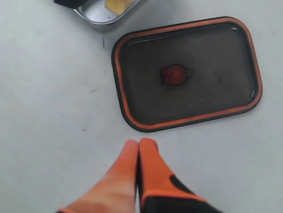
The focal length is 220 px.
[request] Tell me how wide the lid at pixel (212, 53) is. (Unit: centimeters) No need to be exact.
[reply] 16 cm
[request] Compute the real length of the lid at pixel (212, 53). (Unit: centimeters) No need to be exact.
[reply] around 23 cm
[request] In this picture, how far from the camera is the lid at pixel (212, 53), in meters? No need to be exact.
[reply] That's 0.35 m.
